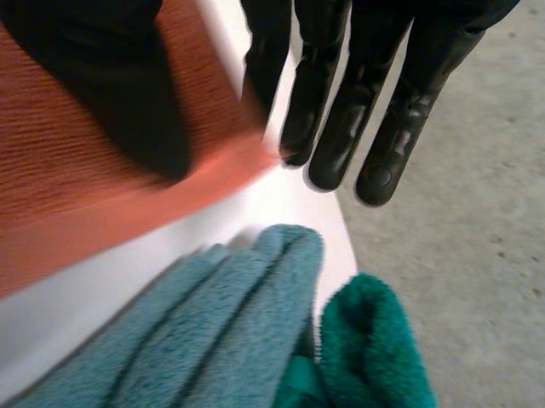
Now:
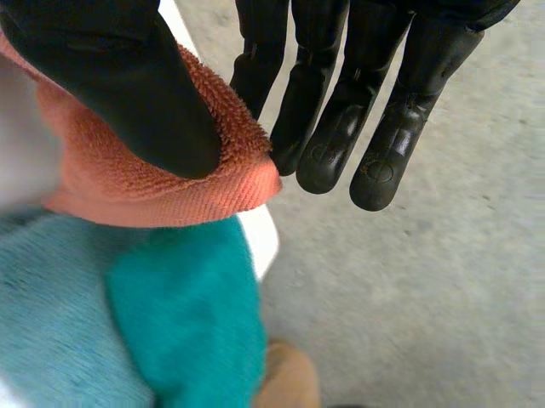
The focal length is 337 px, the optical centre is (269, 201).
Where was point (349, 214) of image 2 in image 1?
[457, 257]
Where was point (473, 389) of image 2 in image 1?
out of view
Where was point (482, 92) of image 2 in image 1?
out of view
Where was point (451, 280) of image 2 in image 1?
out of view
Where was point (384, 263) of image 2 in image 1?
[493, 321]
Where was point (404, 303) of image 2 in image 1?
[511, 372]
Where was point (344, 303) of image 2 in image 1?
[427, 357]
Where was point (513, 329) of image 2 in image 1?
out of view
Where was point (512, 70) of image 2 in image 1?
out of view
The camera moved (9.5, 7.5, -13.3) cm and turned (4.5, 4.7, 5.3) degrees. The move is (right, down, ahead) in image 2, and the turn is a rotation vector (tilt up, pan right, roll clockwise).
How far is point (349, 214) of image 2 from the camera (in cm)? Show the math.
Match in image 1: (457, 257)
Lens distortion: small
Corrected for the turn = (457, 257) rotated by (-4.5, -4.7, -5.3) degrees = (430, 266)
Disparity in x = 430 - 349 = 81 px
Pixels from centre = 430 - 269 = 161 px
Depth = (focal length · move right - pixels from centre · move ahead) / disparity = (337 · 9.5 - 161 · (-13.3)) / 81 = (3201.5 - (-2141.3)) / 81 = 5342.8 / 81 = 66.0 cm
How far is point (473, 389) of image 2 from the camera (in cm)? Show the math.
Match in image 1: out of view, so can't triangulate
Depth by eye ≈ 69.0 cm
